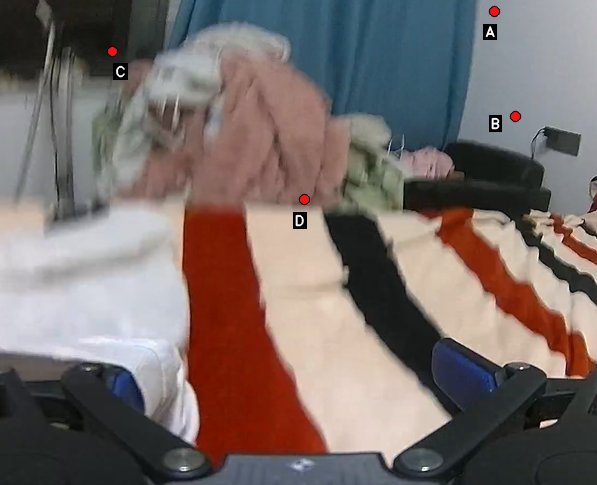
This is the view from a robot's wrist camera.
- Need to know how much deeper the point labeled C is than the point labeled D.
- 1.0 ft
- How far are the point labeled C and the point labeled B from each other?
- 5.9 ft
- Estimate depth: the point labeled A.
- 5.3 ft
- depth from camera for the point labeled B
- 5.3 ft
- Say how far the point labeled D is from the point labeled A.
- 4.8 ft
